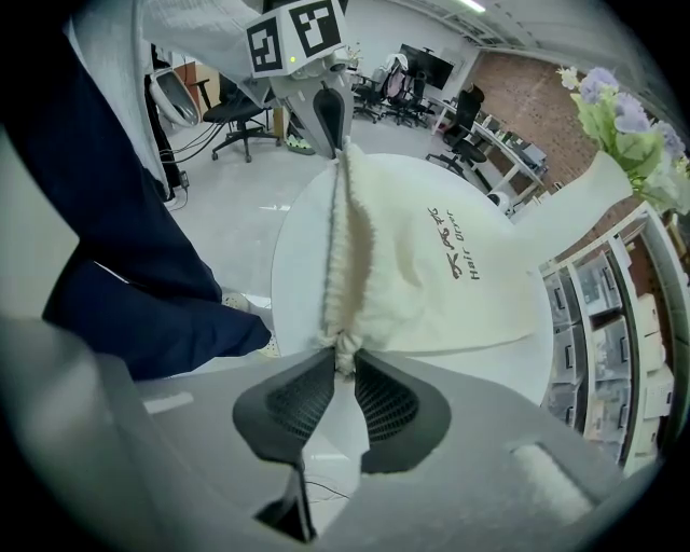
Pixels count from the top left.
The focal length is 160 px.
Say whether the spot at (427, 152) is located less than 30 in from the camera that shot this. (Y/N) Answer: N
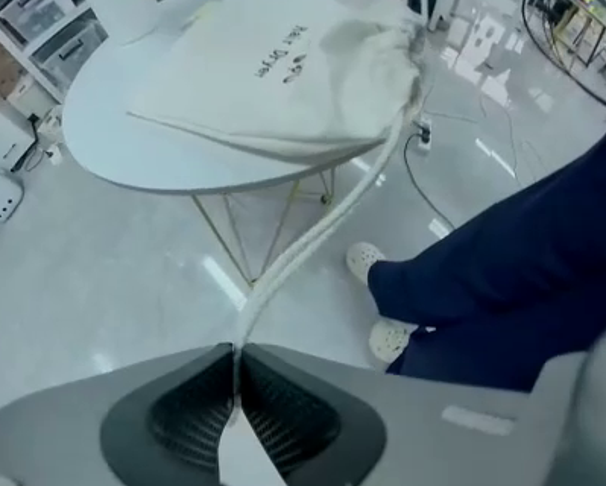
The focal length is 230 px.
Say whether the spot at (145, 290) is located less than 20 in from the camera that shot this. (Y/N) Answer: N
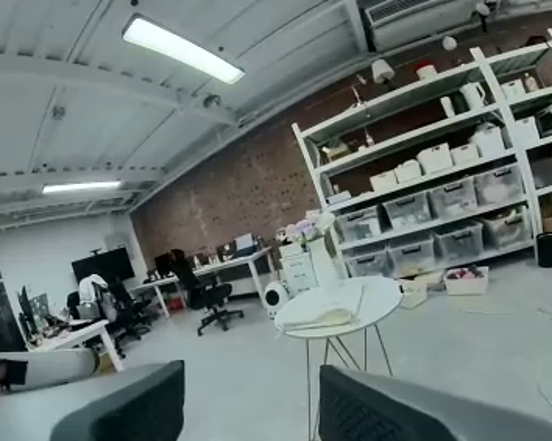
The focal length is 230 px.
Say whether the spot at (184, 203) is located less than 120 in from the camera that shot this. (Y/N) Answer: N
